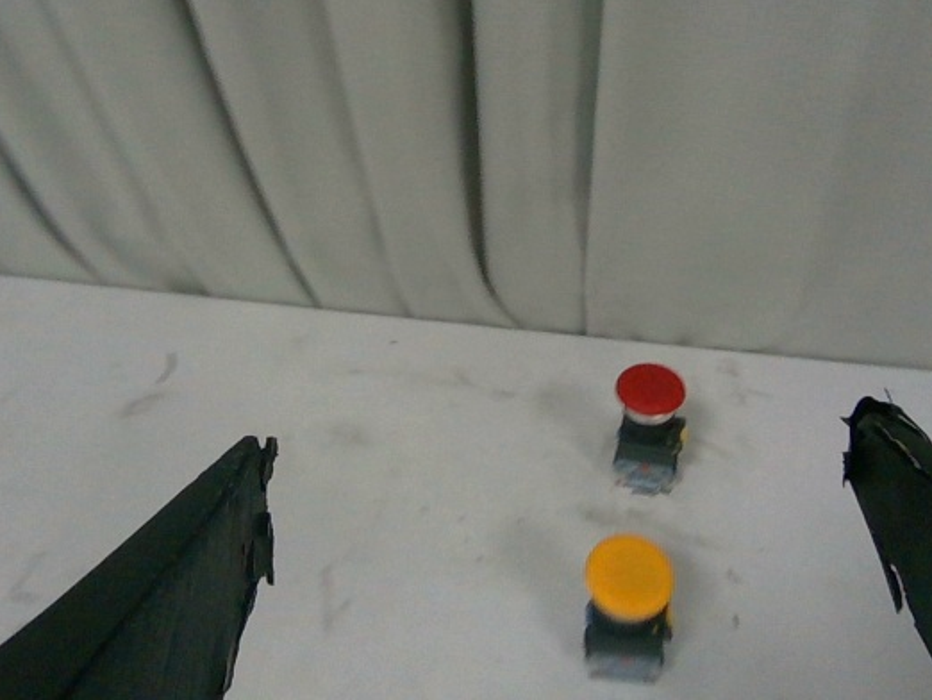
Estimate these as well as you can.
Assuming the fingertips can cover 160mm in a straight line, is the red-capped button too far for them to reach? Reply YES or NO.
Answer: YES.
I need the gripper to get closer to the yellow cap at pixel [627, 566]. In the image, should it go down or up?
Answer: Down.
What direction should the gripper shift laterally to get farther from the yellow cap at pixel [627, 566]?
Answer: Left.
